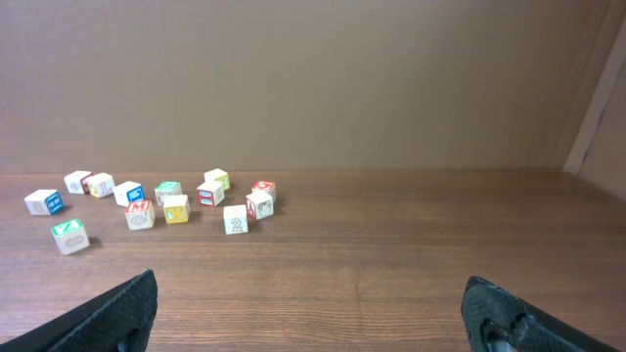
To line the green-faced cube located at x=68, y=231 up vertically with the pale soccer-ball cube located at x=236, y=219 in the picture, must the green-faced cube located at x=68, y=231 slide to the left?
No

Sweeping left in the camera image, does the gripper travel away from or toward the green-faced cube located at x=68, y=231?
Toward

